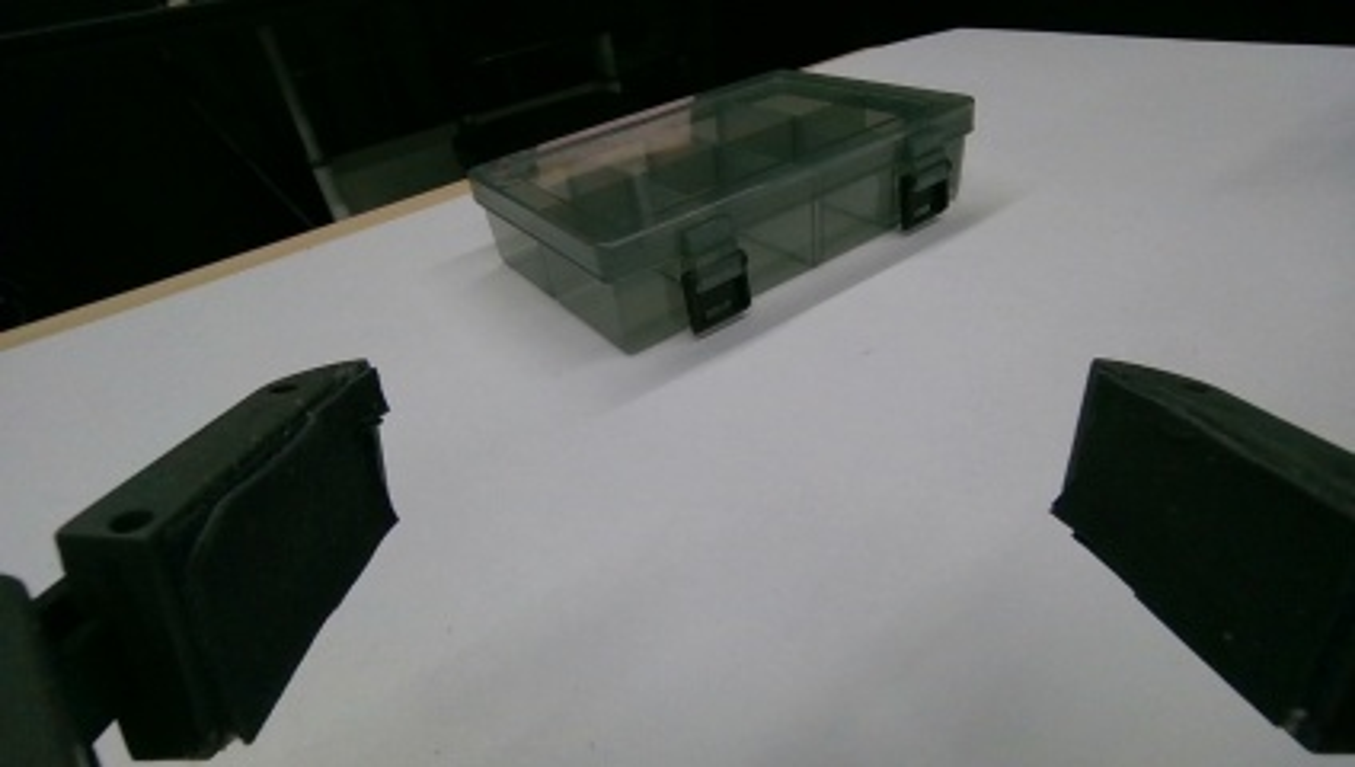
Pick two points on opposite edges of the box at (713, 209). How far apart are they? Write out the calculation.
Real size ≈ 21.3 cm
Edge pixels: (521, 271), (969, 129)
Size in pixels = sqrt((969 - 521)^2 + (271 - 129)^2) = 470 px
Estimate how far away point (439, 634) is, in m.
0.172
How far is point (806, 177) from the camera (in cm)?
27.0
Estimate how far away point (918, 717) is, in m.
0.140
